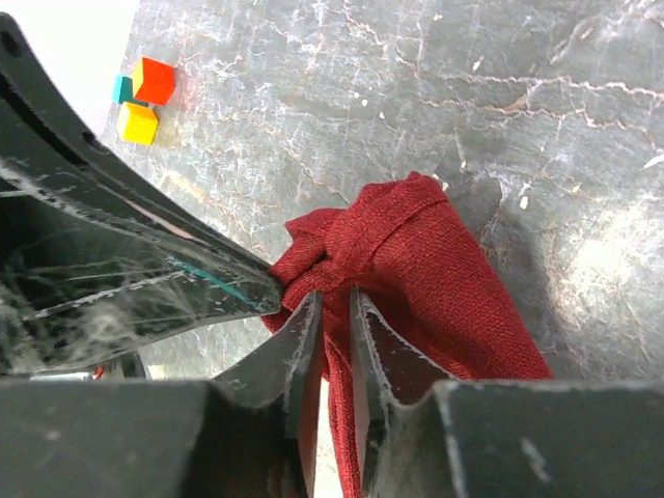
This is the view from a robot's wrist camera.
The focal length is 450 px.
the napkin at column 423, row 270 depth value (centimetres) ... 12.7
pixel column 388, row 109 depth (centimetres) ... 18.7
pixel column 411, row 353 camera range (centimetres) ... 9.3
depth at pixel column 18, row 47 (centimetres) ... 13.1
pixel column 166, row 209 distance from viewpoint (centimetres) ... 14.7
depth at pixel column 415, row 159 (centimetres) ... 17.4
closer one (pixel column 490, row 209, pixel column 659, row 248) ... pixel column 659, row 248
